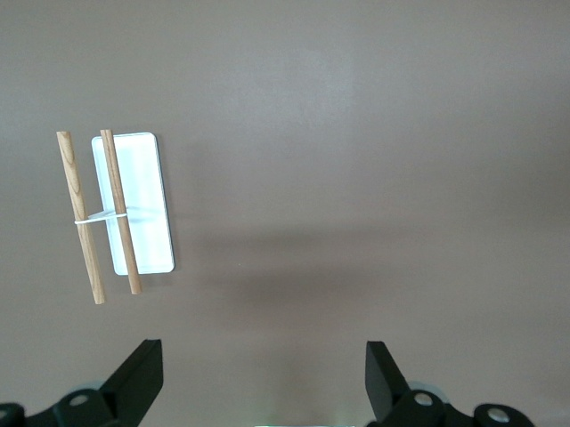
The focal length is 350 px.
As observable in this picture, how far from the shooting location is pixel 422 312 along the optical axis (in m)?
0.613

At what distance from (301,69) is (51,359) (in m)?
0.700

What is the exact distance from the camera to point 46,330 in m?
0.640

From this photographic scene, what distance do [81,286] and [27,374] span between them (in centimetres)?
22.2

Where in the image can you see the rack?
[142,205]

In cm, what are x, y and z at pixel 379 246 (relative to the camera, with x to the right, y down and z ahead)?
(15.8, 5.1, 59.2)

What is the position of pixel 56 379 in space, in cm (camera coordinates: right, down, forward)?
(-44.6, 31.3, 66.0)

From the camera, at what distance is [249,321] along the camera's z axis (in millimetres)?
625

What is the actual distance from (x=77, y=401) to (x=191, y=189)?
19.66 inches

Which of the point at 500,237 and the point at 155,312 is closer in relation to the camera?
the point at 500,237

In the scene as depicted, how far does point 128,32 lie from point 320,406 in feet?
2.400

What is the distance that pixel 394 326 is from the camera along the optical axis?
0.619 metres

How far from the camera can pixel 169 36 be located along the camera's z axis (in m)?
0.535

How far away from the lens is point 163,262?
0.602 m

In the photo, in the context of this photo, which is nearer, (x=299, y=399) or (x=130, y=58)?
(x=130, y=58)

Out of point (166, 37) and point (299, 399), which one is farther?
point (299, 399)

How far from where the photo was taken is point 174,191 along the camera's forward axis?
1.911ft

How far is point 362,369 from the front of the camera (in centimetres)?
63.8
